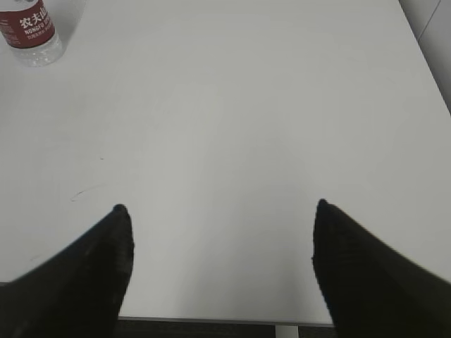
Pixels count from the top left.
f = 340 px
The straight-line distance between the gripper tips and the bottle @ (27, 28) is 0.438 meters.
